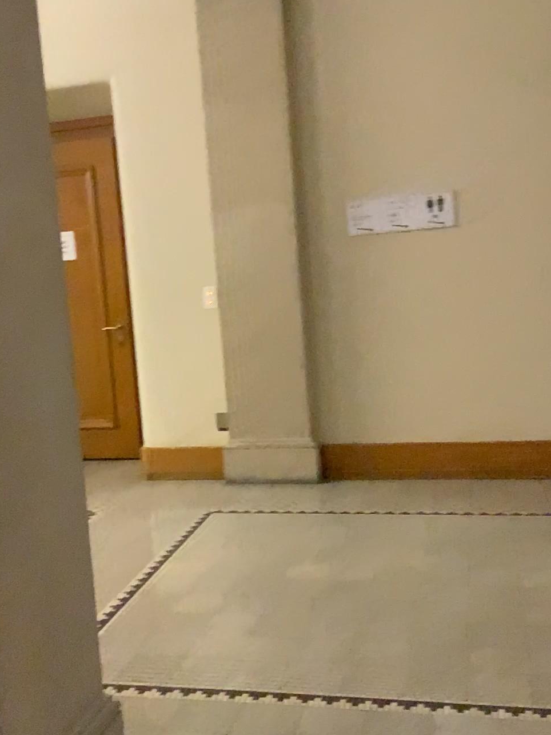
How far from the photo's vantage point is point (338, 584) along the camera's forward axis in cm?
391

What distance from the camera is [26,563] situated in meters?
2.09

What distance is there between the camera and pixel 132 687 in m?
3.07

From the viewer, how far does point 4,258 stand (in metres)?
2.06

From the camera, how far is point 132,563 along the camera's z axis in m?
4.30

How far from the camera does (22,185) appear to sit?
2.14 meters

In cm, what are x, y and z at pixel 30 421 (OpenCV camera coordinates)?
(-59, 13, 215)

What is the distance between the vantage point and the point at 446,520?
4.72m

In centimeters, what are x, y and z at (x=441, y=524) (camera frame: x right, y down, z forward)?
(83, 79, 465)

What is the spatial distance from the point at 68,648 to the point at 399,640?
1504 millimetres

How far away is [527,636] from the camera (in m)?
3.32

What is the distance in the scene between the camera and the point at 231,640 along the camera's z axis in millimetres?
3402

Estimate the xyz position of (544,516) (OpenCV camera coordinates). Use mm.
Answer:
(1356, 750, 4699)
